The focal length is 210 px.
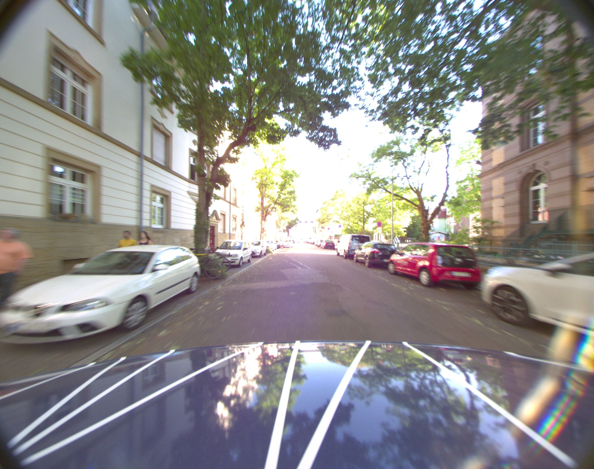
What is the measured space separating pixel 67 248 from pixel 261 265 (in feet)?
27.8

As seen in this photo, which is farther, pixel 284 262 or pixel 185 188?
pixel 284 262

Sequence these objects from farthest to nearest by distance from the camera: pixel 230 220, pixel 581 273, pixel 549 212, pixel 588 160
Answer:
pixel 230 220 > pixel 549 212 > pixel 588 160 > pixel 581 273

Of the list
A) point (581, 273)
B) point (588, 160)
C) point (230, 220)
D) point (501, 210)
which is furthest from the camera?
point (230, 220)

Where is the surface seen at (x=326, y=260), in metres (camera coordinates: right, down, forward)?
(2.13, 1.77, 15.75)

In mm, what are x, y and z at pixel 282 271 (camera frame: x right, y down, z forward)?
(-751, 1729, 10291)

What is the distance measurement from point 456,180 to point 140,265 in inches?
1288

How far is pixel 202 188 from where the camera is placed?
328 inches

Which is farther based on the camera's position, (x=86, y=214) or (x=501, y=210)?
(x=501, y=210)

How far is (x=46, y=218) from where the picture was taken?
18.5ft

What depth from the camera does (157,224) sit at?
34.5 ft

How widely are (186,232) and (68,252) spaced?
655 centimetres

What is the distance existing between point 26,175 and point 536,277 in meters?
11.3

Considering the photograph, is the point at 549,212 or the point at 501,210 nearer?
the point at 549,212

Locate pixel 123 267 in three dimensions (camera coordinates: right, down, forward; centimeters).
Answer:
(-361, 63, 431)

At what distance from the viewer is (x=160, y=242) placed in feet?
33.7

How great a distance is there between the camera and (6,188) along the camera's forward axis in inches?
191

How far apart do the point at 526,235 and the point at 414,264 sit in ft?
38.2

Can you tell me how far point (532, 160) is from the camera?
12.3 m

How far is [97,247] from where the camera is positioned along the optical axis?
7011 millimetres

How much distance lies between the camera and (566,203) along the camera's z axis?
34.5 ft

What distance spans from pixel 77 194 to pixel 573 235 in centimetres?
1937

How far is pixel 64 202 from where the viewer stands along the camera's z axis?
6.26 meters
